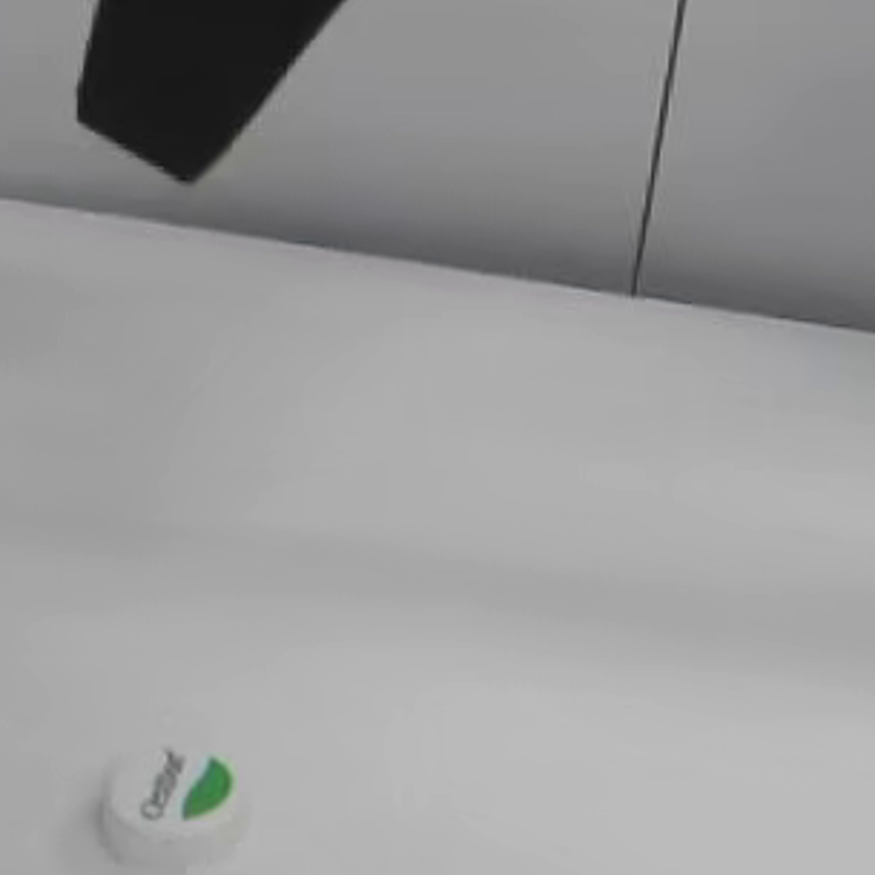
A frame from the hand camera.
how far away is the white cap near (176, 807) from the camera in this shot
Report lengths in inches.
12.2 inches
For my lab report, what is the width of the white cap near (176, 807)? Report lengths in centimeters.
3.0 centimeters
